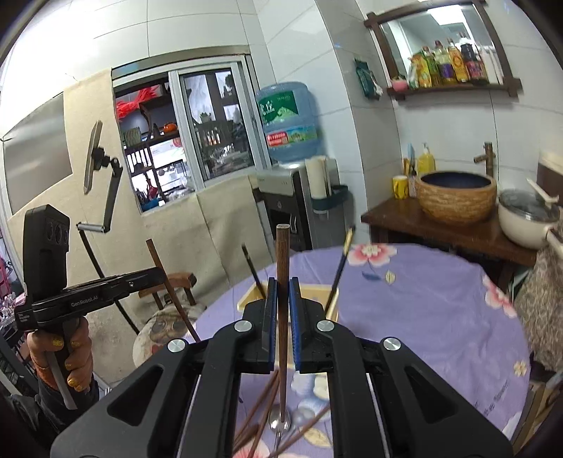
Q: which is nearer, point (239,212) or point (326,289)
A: point (326,289)
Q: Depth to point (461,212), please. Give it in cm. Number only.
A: 56.0
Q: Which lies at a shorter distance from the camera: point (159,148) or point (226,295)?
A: point (226,295)
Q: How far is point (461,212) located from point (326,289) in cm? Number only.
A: 62.9
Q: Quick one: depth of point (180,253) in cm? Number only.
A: 103.4
